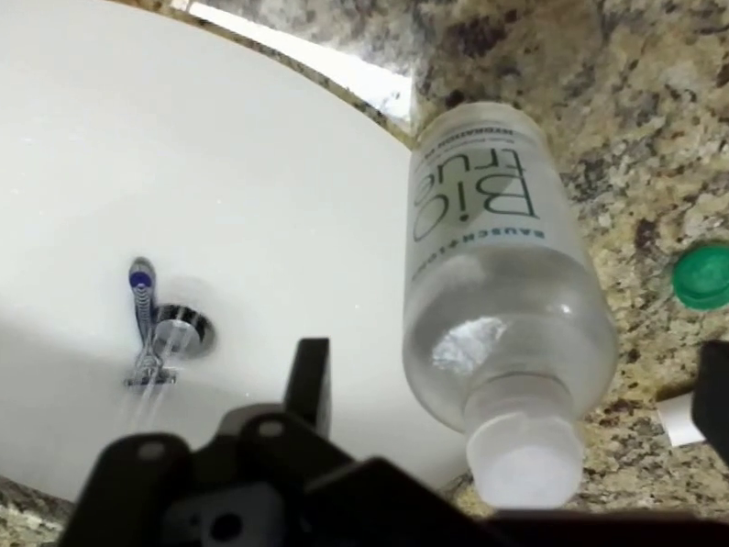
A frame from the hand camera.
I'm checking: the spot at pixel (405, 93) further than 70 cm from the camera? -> Nope.
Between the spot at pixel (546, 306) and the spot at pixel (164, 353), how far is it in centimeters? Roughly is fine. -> 46 cm.
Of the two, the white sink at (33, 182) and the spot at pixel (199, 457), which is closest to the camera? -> The spot at pixel (199, 457).
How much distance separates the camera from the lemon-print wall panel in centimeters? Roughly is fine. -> Not in frame.
